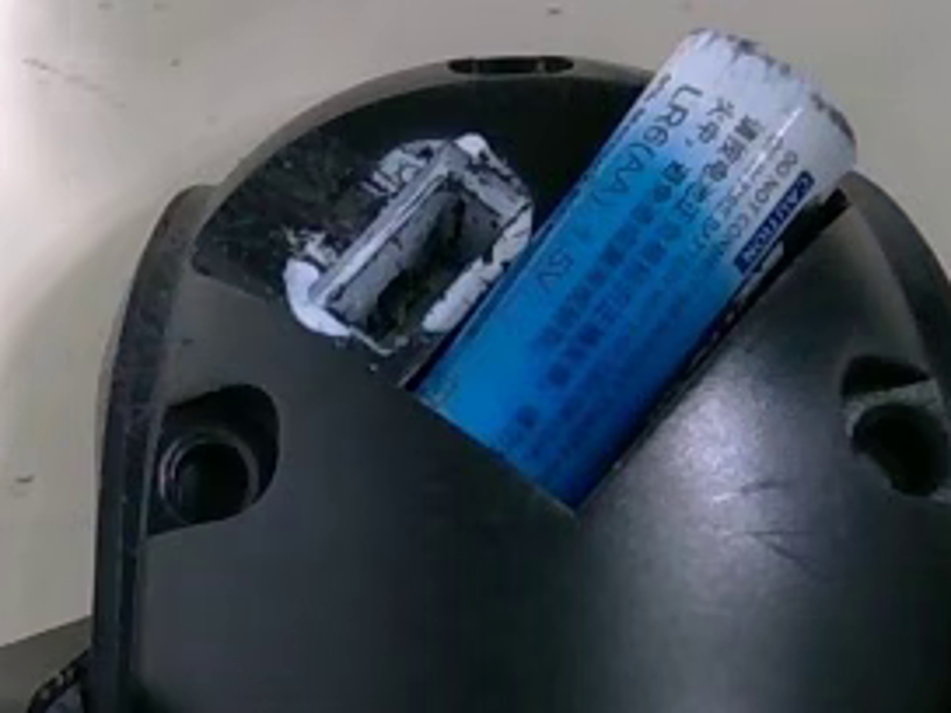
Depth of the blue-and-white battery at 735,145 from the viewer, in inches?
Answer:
3 in
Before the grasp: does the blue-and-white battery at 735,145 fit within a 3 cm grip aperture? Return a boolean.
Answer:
true
